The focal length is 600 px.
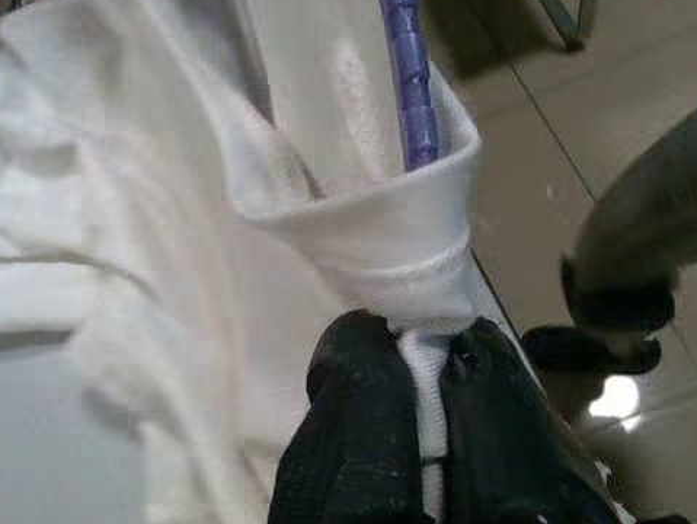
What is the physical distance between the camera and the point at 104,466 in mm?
171

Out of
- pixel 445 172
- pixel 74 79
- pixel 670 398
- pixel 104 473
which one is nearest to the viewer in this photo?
pixel 445 172

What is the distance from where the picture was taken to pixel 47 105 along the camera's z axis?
222 millimetres

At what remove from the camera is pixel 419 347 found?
75 millimetres

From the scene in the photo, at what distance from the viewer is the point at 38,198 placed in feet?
0.70

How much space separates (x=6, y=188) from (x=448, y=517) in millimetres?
212

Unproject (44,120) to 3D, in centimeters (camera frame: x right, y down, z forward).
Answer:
(-11.1, -5.1, 21.9)

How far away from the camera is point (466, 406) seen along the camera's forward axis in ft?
0.23

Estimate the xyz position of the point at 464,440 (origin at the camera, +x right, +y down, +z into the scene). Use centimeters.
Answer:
(1.3, 2.0, 6.5)

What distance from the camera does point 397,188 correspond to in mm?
70

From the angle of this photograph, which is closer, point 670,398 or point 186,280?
point 186,280

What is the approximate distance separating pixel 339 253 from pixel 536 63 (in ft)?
3.82

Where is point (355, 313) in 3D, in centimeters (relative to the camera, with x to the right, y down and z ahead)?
(0.1, 0.7, 7.9)

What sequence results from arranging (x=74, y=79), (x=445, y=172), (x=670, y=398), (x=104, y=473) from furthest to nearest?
(x=670, y=398) → (x=74, y=79) → (x=104, y=473) → (x=445, y=172)

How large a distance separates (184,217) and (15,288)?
6.5 cm

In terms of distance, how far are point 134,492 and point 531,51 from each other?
114.9cm

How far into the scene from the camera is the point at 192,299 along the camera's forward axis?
0.19m

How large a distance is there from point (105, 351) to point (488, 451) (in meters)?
0.15

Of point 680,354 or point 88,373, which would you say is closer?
point 88,373

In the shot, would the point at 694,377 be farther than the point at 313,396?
Yes

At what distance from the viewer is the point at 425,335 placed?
7.6 cm

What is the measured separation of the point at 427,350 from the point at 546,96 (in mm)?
1118

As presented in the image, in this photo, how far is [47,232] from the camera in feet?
0.68
